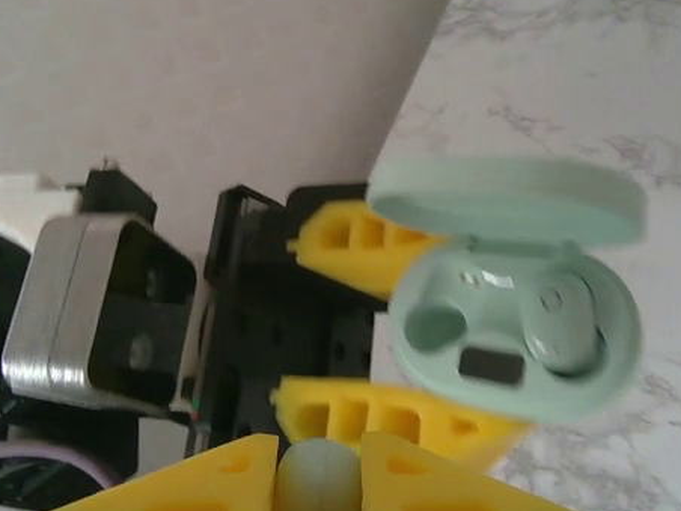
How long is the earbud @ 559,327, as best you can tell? 0.9 inches
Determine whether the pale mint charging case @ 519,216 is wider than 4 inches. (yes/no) No
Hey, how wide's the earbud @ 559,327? 0.6 inches
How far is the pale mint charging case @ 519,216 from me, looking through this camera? 5.0 inches
